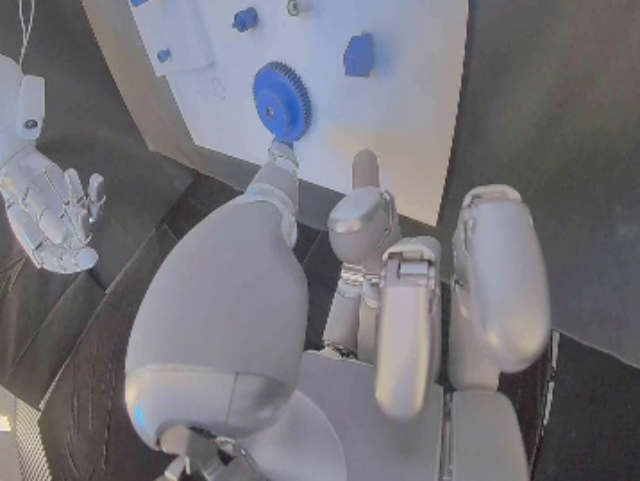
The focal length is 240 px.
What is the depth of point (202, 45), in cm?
21.5
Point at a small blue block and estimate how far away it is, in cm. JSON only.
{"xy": [360, 52], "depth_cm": 12.7}
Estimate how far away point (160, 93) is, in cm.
37.6
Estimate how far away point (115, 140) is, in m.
0.86
